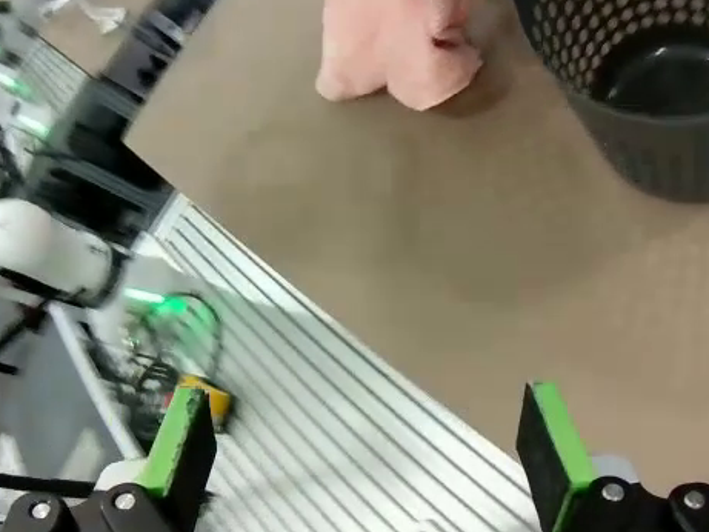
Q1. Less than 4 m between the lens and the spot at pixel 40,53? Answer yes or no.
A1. yes

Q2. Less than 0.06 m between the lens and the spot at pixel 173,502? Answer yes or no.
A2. no

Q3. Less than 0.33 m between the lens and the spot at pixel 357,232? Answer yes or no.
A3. no

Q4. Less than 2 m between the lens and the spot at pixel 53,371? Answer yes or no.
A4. yes

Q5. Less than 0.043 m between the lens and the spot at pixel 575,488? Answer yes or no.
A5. no

